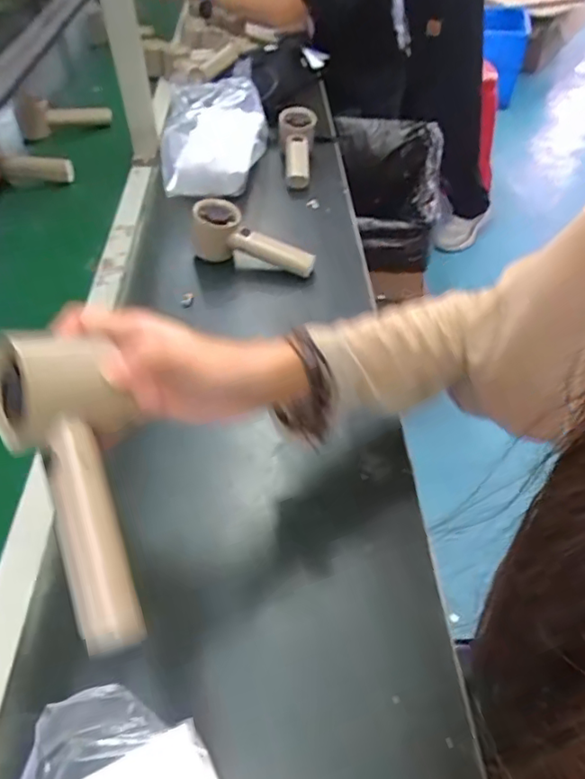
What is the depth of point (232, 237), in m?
0.683
